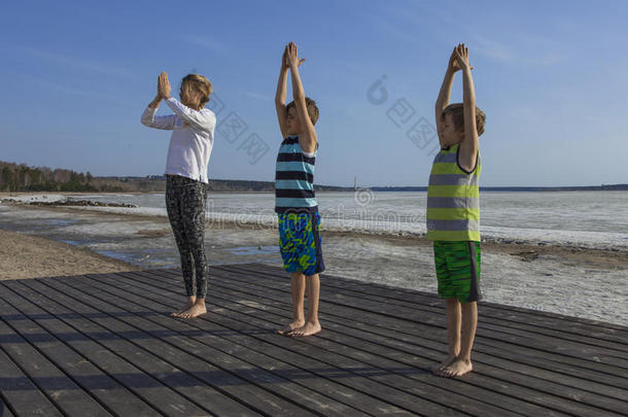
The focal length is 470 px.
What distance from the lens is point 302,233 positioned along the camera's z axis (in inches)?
128

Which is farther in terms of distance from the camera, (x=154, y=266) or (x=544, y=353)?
(x=154, y=266)

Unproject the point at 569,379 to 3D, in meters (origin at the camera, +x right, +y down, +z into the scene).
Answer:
(1.36, 0.91, 2.48)

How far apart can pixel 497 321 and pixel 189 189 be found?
2613 mm

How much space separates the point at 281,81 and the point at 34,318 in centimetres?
268

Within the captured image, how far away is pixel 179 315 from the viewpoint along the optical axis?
148 inches

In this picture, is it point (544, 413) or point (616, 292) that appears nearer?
point (544, 413)

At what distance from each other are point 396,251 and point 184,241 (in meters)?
8.94

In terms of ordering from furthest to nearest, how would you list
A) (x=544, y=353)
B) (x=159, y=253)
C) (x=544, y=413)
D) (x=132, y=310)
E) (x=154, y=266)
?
(x=159, y=253), (x=154, y=266), (x=132, y=310), (x=544, y=353), (x=544, y=413)

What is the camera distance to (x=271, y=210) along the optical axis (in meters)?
37.0

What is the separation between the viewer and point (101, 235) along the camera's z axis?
53.0 ft

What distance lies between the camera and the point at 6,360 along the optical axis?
273cm

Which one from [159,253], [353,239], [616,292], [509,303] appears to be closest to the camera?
[509,303]

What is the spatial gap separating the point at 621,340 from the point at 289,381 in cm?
231

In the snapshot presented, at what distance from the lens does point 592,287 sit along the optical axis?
25.1ft

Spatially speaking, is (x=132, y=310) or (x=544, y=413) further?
(x=132, y=310)

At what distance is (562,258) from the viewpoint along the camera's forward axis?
37.4 feet

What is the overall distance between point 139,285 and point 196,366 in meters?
2.77

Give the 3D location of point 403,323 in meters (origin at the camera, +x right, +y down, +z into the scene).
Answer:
(0.68, 0.88, 3.59)

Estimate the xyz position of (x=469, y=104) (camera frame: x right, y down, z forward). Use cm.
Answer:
(80, -54, 242)

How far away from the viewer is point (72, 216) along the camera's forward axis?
27.0 metres

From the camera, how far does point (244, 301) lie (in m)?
4.34

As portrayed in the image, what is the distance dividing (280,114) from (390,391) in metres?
2.04
